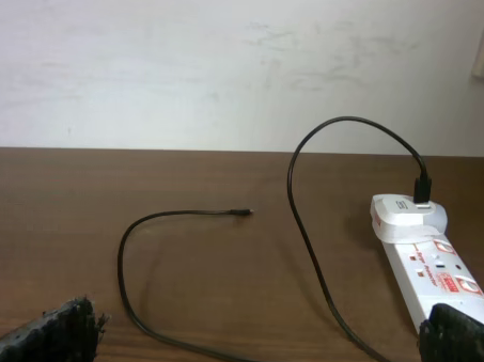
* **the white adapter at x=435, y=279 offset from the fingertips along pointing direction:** 18 centimeters
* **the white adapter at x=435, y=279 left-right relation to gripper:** right
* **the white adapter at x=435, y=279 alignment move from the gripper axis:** 16 centimeters to the right, 13 centimeters down
